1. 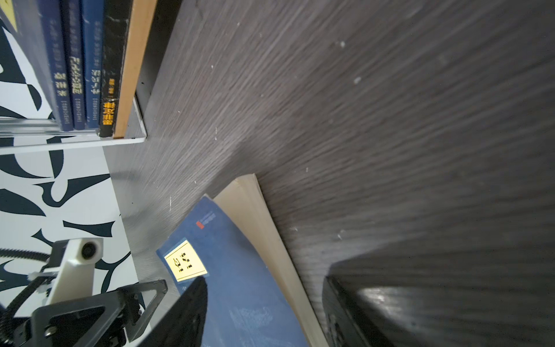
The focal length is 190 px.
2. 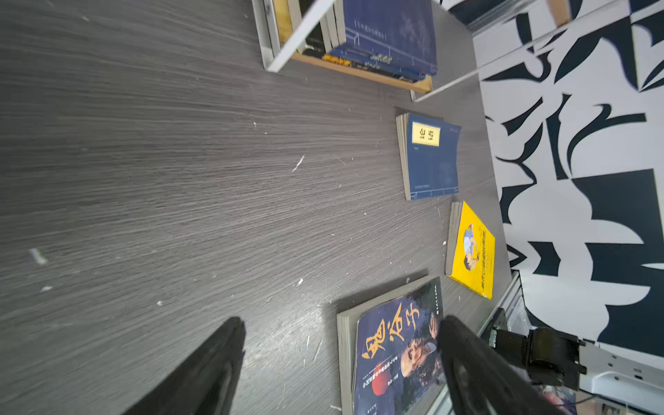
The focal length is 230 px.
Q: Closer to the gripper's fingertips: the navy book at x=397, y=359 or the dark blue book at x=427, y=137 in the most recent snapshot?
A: the navy book
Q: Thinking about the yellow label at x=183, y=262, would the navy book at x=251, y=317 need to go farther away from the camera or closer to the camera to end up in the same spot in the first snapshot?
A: farther
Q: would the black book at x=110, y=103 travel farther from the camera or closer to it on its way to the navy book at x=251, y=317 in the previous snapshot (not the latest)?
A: closer
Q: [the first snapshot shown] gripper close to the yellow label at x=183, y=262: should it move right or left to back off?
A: right
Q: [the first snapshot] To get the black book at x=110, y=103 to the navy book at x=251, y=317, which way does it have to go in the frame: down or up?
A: down
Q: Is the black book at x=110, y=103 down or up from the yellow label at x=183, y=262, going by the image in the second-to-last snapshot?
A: up
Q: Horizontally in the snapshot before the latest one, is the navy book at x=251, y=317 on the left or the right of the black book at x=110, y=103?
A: right
